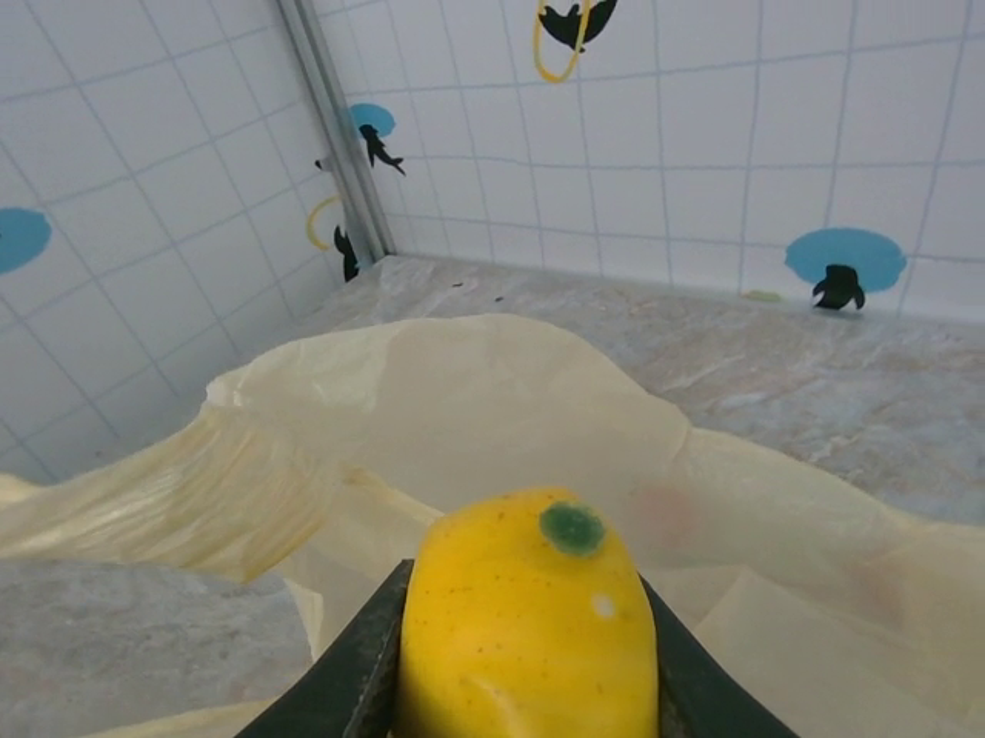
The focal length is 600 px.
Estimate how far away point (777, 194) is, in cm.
50.4
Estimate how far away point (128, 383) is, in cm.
62.8
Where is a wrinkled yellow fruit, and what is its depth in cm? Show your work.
Location: (528, 641)
Opposite edges: (405, 612), (650, 612)
Apparent span = 650 - 405 = 245 px
True span ≈ 3.1 cm
Distance = focal length · true span / apparent span = 600 · 3.1 / 245 = 7.6 cm
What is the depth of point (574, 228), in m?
0.648
